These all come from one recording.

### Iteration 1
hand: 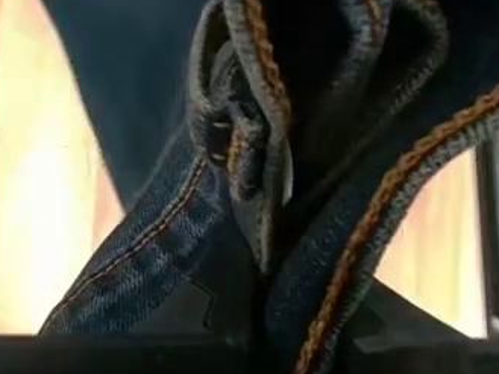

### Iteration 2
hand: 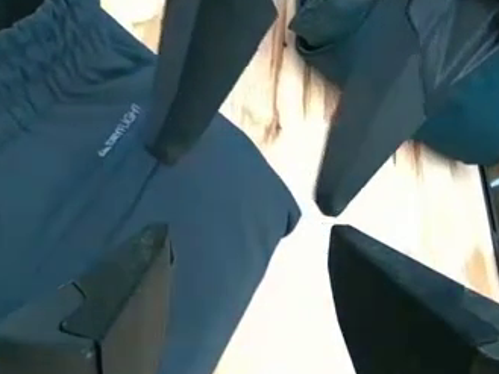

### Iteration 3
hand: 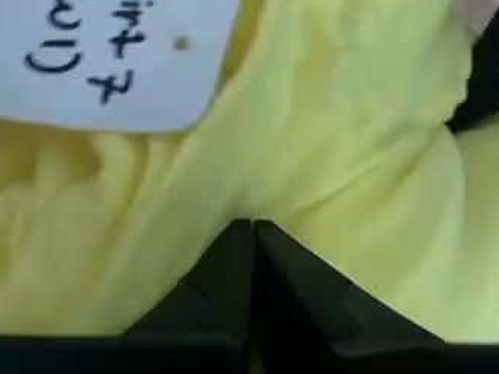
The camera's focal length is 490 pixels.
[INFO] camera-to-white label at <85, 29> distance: 9.2 cm
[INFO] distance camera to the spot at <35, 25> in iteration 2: 23.0 cm
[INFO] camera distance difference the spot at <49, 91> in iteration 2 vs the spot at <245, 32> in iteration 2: 9.5 cm
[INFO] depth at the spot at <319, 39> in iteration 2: 45.0 cm
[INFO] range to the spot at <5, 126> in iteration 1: 38.8 cm
